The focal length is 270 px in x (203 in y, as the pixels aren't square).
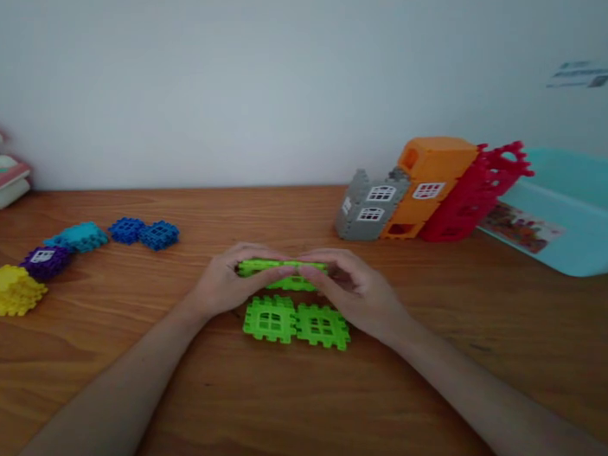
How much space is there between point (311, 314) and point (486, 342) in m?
0.170

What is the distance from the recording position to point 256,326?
0.307 metres

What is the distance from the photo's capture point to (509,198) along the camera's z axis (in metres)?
0.493

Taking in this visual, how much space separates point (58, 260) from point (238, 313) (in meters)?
0.281

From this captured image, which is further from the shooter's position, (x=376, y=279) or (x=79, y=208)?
(x=79, y=208)

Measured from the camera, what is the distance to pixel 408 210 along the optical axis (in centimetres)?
44.9

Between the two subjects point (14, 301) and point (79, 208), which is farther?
point (79, 208)

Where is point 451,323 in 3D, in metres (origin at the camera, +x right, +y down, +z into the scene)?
(0.149, 0.137, 0.382)

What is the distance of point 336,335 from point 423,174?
271 mm

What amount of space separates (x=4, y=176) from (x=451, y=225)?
80.9 centimetres

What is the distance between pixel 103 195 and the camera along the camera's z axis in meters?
0.521

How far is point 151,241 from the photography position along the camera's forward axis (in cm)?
38.5

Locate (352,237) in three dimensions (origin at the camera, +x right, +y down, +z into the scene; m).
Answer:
(0.068, 0.019, 0.480)

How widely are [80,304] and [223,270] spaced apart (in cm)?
21.1

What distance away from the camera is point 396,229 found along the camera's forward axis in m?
0.537

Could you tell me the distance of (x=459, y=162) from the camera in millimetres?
392

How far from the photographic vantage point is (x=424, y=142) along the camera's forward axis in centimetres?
38.4

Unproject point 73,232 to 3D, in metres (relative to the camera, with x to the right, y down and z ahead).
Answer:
(-0.372, 0.013, 0.352)

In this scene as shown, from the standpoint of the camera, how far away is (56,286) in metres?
0.308

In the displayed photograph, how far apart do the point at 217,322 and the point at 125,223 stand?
281 mm
